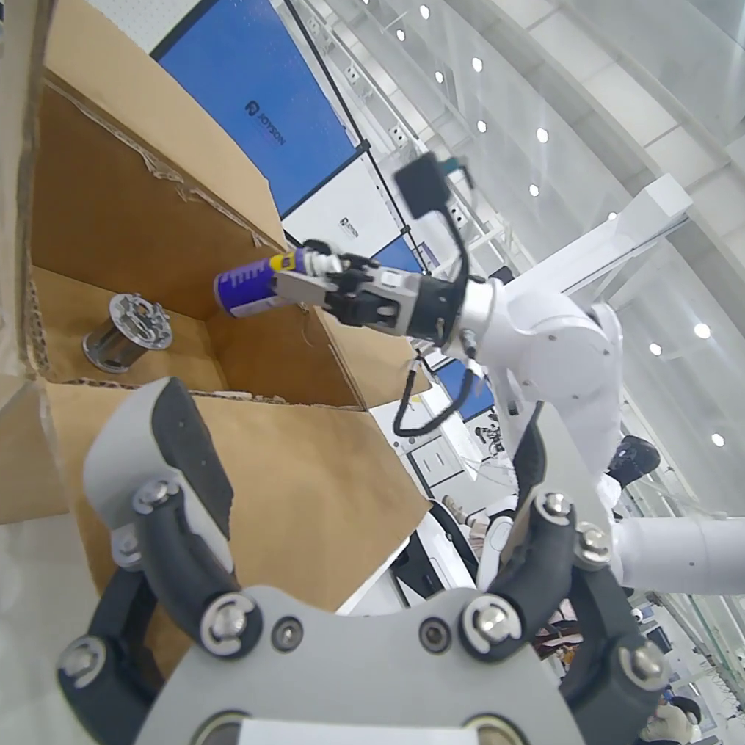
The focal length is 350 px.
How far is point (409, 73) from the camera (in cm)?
551.7
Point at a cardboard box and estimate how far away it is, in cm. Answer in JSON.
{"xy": [100, 184], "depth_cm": 27.0}
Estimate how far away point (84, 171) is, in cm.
25.5
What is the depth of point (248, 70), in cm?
200.4
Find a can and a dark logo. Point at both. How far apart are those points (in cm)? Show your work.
Can: at (244, 291), depth ≈ 31.9 cm
Dark logo: at (253, 108), depth ≈ 222.7 cm
Offset in the image plane ≈ 185.4 cm
Depth offset = 222.7 - 31.9 = 190.8 cm
Distance = √(offset in the image plane² + depth offset²) = √(185.4² + 190.8²) = 266.0 cm
